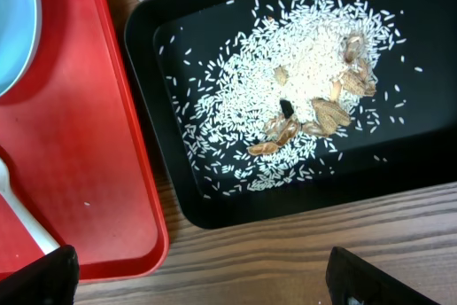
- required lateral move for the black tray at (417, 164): Right.
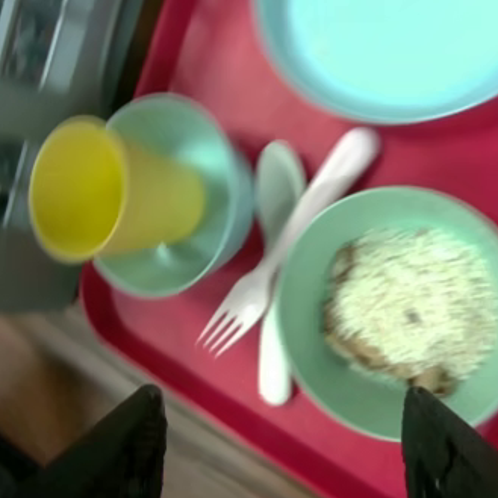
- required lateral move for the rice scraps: Right.
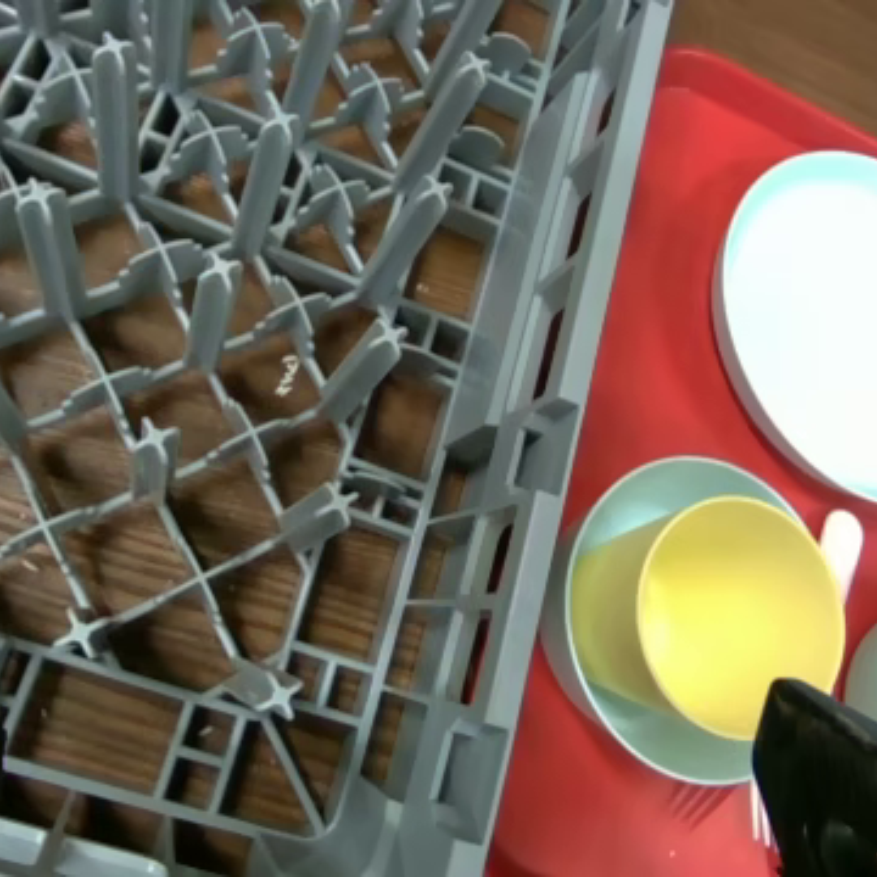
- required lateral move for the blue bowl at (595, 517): Right.
